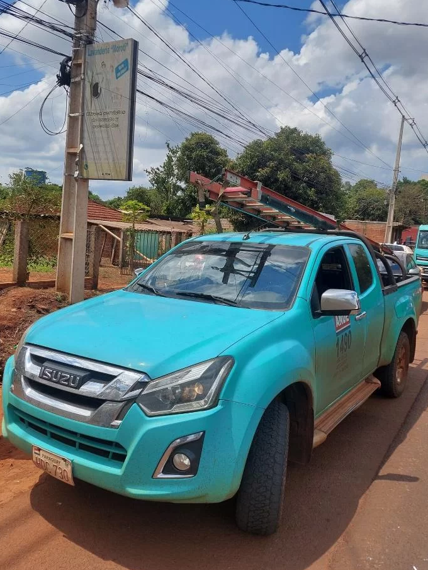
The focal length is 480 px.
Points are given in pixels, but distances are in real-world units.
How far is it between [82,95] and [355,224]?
27.6 m

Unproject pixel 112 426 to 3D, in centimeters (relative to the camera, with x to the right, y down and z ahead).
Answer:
(-52, 72, 245)

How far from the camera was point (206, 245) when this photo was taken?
4.29 metres

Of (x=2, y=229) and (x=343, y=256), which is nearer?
(x=343, y=256)

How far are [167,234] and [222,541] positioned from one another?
13775 mm

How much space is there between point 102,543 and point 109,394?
924 mm

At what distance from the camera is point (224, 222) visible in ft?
89.6

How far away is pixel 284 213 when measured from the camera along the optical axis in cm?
938

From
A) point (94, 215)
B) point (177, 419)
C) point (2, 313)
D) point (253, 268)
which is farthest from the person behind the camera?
point (94, 215)

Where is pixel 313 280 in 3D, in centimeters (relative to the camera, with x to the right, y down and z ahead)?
(75, -3, 360)

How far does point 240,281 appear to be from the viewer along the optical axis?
3.70 m

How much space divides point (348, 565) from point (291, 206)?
7427mm

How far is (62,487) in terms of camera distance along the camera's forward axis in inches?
129

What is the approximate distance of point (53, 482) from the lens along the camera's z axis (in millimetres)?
3341

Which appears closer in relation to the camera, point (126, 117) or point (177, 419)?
point (177, 419)

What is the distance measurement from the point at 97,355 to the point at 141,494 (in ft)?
2.44

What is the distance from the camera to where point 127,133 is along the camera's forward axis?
7847 millimetres

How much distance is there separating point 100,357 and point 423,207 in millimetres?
51619

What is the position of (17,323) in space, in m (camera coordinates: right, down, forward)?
(-2.86, 0.56, 6.90)

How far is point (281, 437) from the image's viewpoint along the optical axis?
2.78 meters

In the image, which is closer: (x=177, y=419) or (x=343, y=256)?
(x=177, y=419)

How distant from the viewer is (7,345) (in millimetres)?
6321

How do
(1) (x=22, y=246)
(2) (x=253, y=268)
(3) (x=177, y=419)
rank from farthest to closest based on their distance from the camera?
(1) (x=22, y=246) → (2) (x=253, y=268) → (3) (x=177, y=419)
